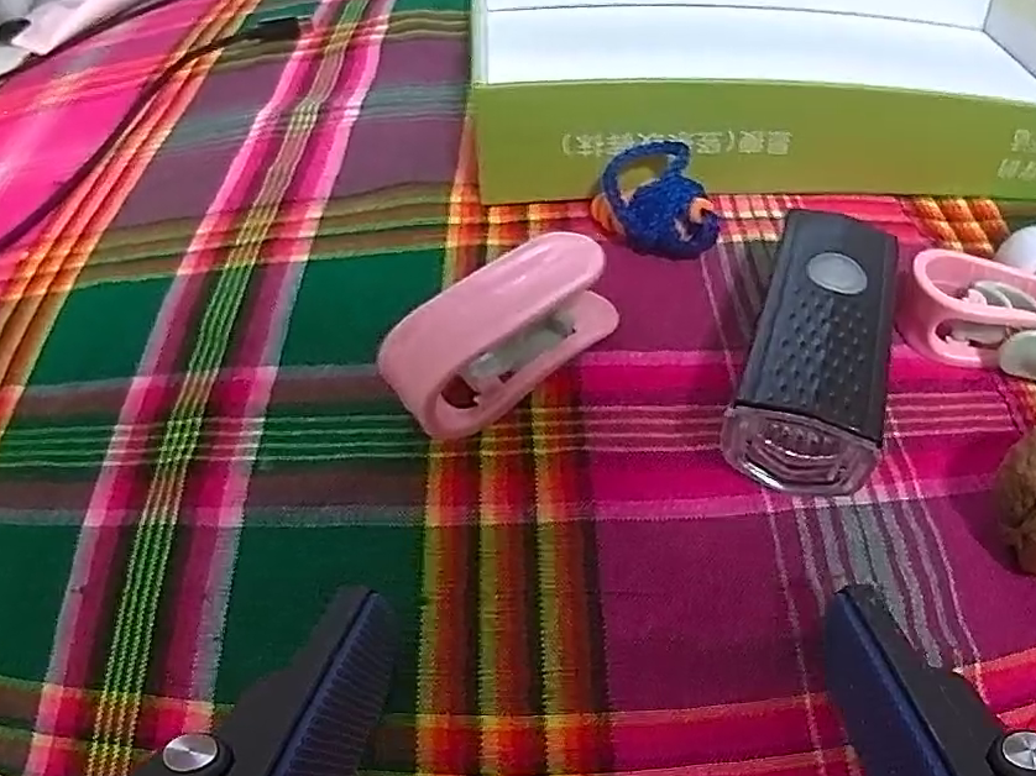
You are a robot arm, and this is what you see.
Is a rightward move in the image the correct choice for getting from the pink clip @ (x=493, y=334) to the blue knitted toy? yes
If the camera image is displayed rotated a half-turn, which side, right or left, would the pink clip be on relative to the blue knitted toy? right
